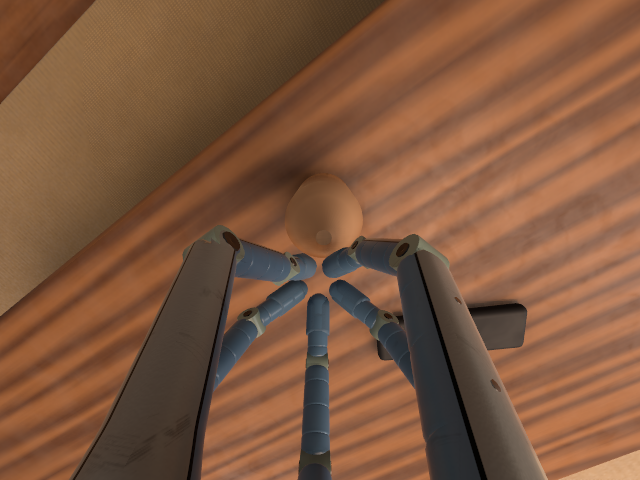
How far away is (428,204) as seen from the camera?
286 millimetres

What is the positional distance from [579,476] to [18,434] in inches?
69.59

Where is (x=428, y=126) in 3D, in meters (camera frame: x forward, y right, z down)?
(0.261, 0.108, -0.113)

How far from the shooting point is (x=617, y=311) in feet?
1.064

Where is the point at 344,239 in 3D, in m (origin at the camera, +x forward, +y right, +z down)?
(0.185, 0.017, 0.000)

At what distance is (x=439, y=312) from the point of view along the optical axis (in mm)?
57

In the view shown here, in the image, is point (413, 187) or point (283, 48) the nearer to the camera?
point (413, 187)

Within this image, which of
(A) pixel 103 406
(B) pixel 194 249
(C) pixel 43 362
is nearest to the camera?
(B) pixel 194 249

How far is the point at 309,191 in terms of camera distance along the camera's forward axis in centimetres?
18.9

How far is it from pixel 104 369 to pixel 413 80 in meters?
0.525

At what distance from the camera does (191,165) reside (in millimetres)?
278

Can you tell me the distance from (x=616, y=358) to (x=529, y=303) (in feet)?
0.518

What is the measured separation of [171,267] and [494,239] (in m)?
0.378

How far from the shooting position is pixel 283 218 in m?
0.293

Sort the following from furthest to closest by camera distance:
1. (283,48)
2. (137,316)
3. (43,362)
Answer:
(283,48) > (43,362) > (137,316)

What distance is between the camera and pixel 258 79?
2.054ft

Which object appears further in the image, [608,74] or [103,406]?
[103,406]

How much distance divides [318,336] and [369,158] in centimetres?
19.0

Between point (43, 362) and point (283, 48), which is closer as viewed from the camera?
point (43, 362)

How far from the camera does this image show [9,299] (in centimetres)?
82.8

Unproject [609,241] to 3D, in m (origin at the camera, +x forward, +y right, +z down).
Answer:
(0.296, 0.328, 0.002)

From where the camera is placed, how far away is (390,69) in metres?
0.246

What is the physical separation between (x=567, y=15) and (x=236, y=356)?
0.378 meters
